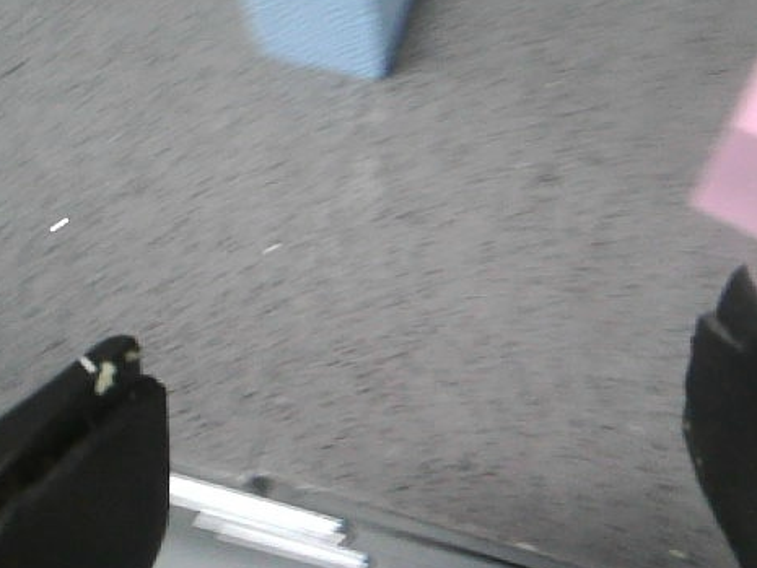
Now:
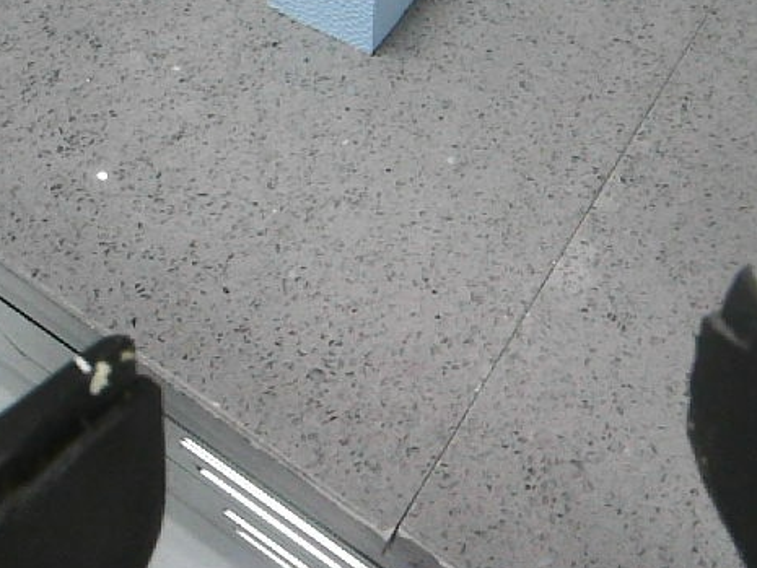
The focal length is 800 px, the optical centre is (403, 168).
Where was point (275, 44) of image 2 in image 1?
[20, 66]
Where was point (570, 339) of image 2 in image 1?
[368, 249]
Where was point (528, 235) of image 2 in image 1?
[309, 168]
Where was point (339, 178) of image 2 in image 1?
[114, 174]
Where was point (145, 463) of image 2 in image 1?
on the gripper
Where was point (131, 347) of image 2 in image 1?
on the gripper
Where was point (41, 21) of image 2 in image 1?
out of view
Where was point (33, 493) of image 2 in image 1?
on the gripper
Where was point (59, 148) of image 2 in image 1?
out of view
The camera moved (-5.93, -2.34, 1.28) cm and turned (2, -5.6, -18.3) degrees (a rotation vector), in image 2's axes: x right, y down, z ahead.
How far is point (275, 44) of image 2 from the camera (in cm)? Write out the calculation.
Same point in image 1: (20, 66)
Lens distortion: small
With the camera's turn undone = (20, 66) rotated by (-2, 5.6, 18.3) degrees = (157, -1)
Disparity in x = 157 - 275 = -118 px
Pixels from centre = 157 - 403 = -246 px
Depth = (focal length · move right - pixels from centre · move ahead) / disparity = (800 · (-5.93) - (-246) · 1.28) / (-118) = (-4744 - (-314.88)) / (-118) = -4429.12 / (-118) = 37.5 cm
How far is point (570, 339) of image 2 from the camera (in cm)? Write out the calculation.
Same point in image 1: (368, 249)
Lens distortion: small
With the camera's turn undone = (368, 249) rotated by (-2, 5.6, 18.3) degrees = (417, 274)
Disparity in x = 417 - 570 = -153 px
Pixels from centre = 417 - 403 = 14 px
Depth = (focal length · move right - pixels from centre · move ahead) / disparity = (800 · (-5.93) - 14 · 1.28) / (-153) = (-4744 - 17.92) / (-153) = -4761.92 / (-153) = 31.1 cm
